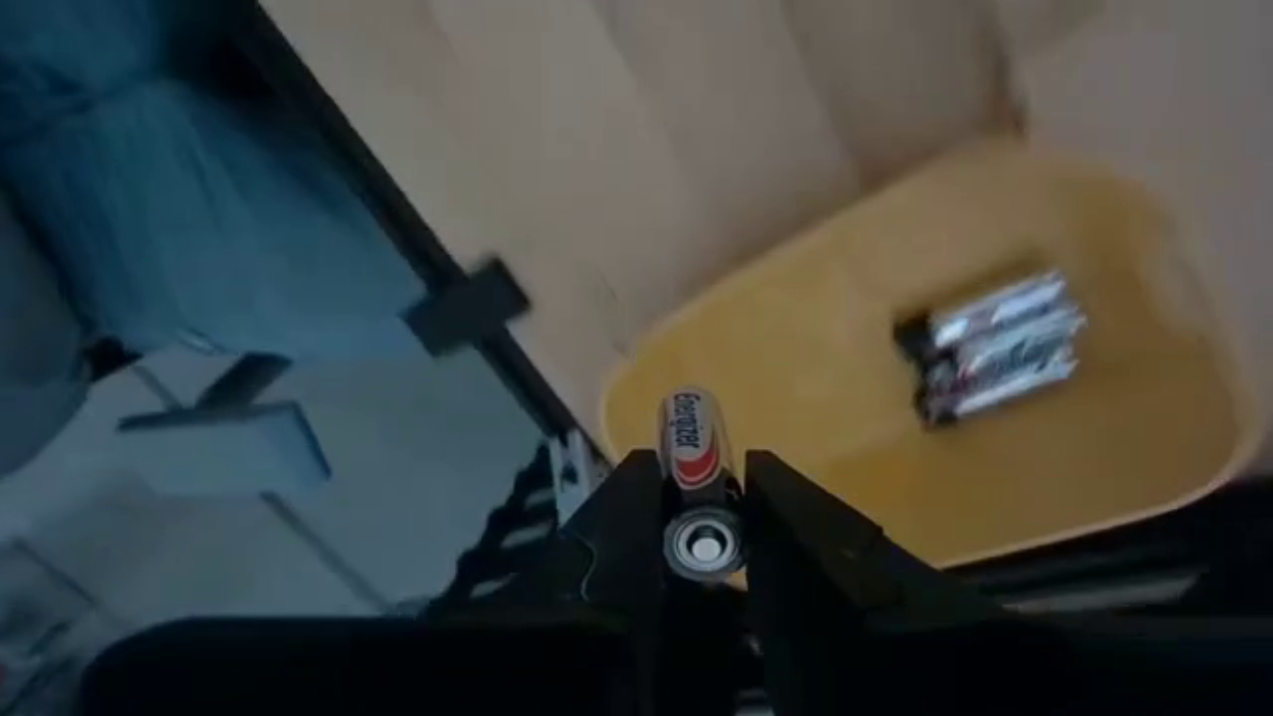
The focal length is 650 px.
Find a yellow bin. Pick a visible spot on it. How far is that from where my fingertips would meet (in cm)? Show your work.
Where the fingertips would meet: at (705, 472), depth ≈ 10.9 cm
Yellow bin: at (1098, 454), depth ≈ 18.3 cm
Ahead = object depth − fingertip depth = 18.3 − 10.9 = 7.4 cm
Right of the fingertips ≈ 12.0 cm
Down from the fingertips ≈ 0.8 cm
Distance = √(ahead² + right² + down²) = √(7.4² + 12.0² + 0.8²) = 14.1 cm
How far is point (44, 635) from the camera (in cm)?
239.7
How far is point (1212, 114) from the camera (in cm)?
16.5
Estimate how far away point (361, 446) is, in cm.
146.6
